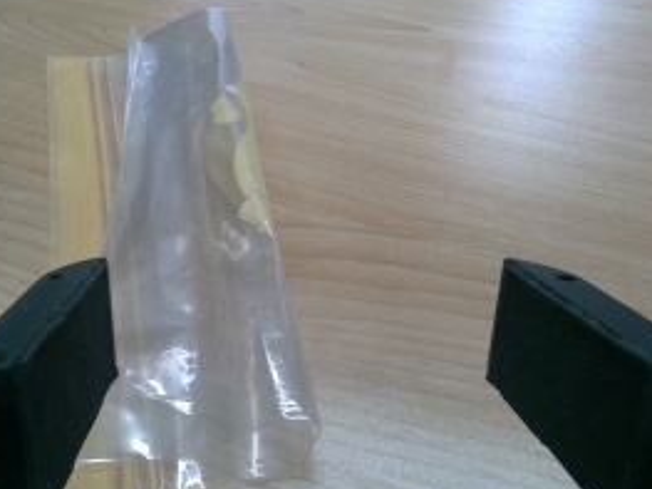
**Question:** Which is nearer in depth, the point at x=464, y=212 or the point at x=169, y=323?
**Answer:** The point at x=169, y=323.

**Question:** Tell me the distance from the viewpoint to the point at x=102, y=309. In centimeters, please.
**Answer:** 8.8 cm.

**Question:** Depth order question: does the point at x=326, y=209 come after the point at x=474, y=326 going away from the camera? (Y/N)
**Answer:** Y.

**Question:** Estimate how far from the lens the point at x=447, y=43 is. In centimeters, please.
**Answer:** 29.1 cm.

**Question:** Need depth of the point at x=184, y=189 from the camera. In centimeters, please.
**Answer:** 21.0 cm.

